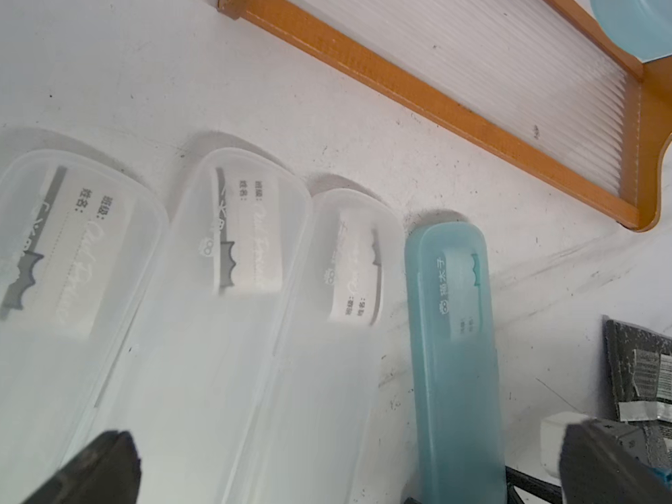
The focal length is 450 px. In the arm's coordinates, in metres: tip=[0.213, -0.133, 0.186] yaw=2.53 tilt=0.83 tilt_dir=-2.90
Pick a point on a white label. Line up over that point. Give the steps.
White label: pixel (351, 275)
Where the gripper would land: (135, 329)
Error right in the picture ≈ 0.133 m
Error up in the picture ≈ 0.021 m
Picture right, in the arm's axes = (cos(yaw), sin(yaw)) = (cos(2.53), sin(2.53)) = (-0.819, 0.574)
Picture up, in the arm's axes = (-sin(yaw), cos(yaw)) = (-0.574, -0.819)
Move = error right × picture right + error up × picture up = 0.133 × (-0.819, 0.574) + 0.021 × (-0.574, -0.819) = (-0.121, 0.059) m
Goal = tip + move = (0.213, -0.133) + (-0.121, 0.059) = (0.092, -0.074) m
Length of the move = √((-0.121)² + 0.059²) = 0.135 m
Lined up before moving (within 0.02 m)? 0.135 ≥ 0.02, so no
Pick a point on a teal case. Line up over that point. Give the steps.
Teal case: pixel (446, 256)
Where the gripper would land: (135, 329)
Error right in the picture ≈ 0.220 m
Error up in the picture ≈ 0.032 m
Picture right, in the arm's axes = (cos(yaw), sin(yaw)) = (cos(2.53), sin(2.53)) = (-0.819, 0.574)
Picture up, in the arm's axes = (-sin(yaw), cos(yaw)) = (-0.574, -0.819)
Move = error right × picture right + error up × picture up = 0.220 × (-0.819, 0.574) + 0.032 × (-0.574, -0.819) = (-0.199, 0.100) m
Goal = tip + move = (0.213, -0.133) + (-0.199, 0.100) = (0.014, -0.033) m
Length of the move = √((-0.199)² + 0.100²) = 0.223 m
Lined up before moving (within 0.02 m)? 0.223 ≥ 0.02, so no
